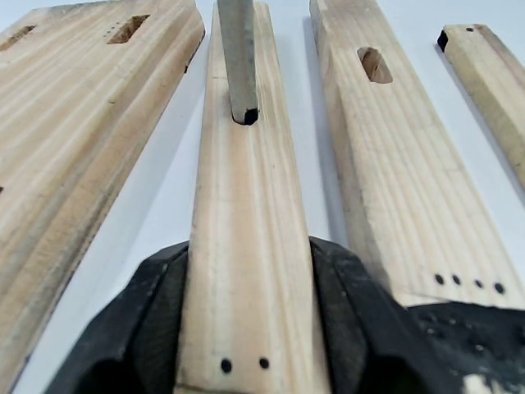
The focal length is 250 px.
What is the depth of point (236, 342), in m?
0.07
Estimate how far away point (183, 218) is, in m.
0.12
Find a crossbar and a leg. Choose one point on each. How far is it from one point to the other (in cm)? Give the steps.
Crossbar: at (237, 58), depth ≈ 9.1 cm
Leg: at (245, 245), depth ≈ 8.7 cm
Offset across the image ≈ 6.8 cm
Depth offset = 9.1 − 8.7 = 0.4 cm
Total distance = √(offset across the image² + depth offset²) = √(6.8² + 0.4²) = 6.8 cm
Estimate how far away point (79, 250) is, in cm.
10.6
